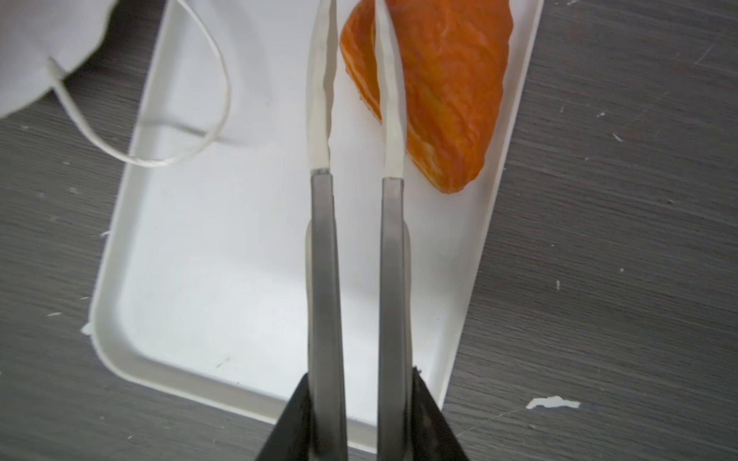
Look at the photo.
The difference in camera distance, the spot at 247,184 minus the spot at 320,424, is 11.1 cm.
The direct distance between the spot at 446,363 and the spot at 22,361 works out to 27.7 cm.
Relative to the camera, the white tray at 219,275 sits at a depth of 18.3 cm.
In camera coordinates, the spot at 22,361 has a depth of 18.4 cm.
